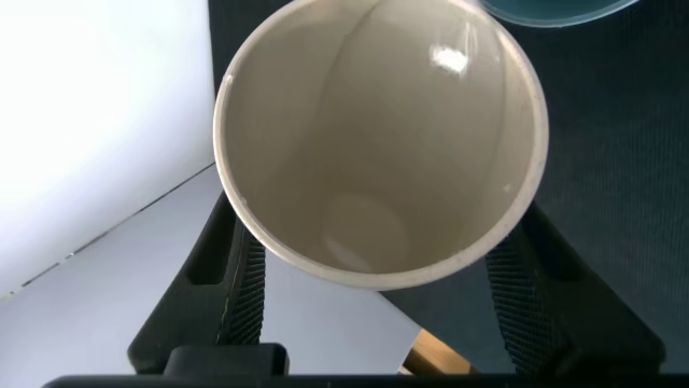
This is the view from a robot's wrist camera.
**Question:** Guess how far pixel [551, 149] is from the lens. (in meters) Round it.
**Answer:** 0.23

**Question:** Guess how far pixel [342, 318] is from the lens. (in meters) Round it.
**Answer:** 0.45

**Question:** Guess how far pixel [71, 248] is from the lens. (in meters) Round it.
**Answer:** 0.44

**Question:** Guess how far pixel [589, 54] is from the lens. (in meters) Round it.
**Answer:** 0.19

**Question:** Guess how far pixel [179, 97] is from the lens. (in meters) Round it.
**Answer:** 0.41

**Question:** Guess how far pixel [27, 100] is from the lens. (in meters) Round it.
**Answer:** 0.30

